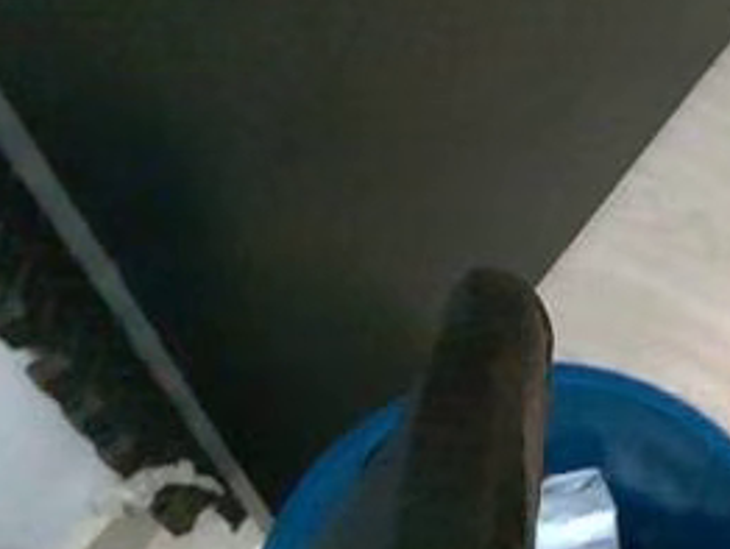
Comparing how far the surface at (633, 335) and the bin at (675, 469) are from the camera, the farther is the surface at (633, 335).
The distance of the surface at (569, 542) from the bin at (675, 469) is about 9cm.
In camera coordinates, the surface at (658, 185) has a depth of 100cm.
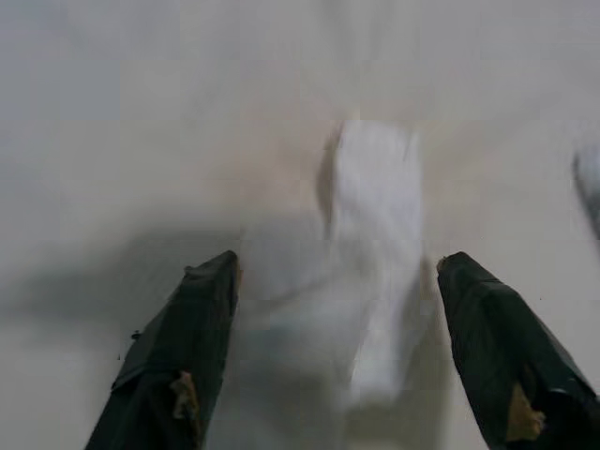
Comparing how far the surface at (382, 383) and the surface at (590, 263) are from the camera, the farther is the surface at (590, 263).
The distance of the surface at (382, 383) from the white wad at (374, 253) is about 3cm.
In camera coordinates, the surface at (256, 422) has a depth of 10cm.
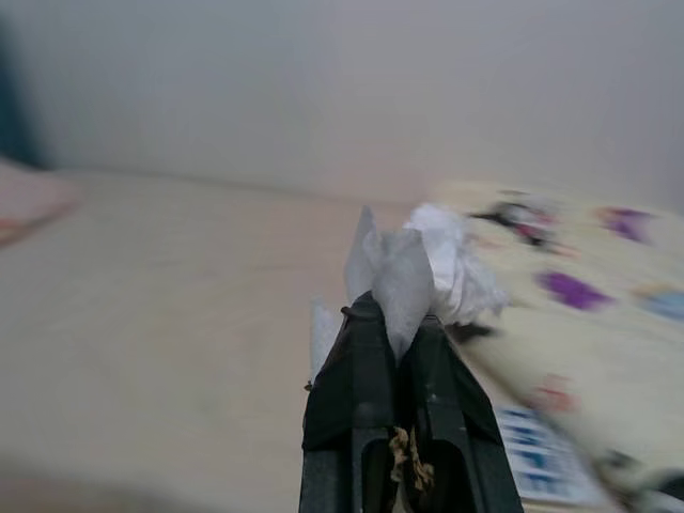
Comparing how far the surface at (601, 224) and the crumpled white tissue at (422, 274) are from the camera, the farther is the surface at (601, 224).
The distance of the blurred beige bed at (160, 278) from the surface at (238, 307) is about 19cm.
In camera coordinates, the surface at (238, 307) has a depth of 81cm.
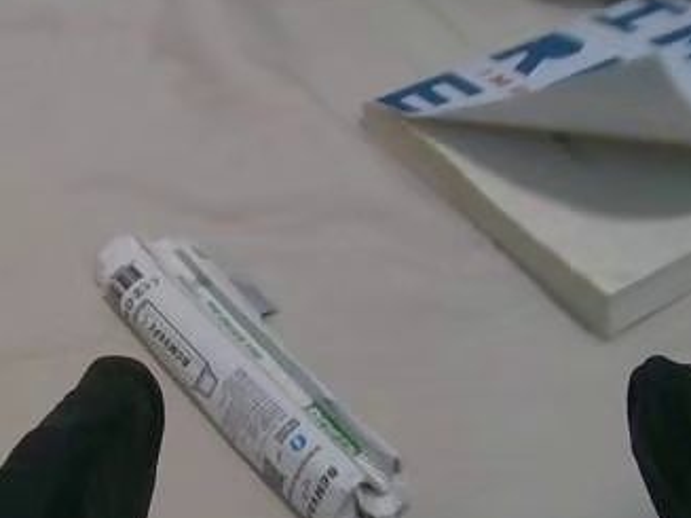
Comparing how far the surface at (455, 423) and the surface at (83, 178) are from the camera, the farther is the surface at (83, 178).
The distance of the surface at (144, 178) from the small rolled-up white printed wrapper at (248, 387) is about 12cm.
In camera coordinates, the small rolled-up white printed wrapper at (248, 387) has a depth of 27cm.
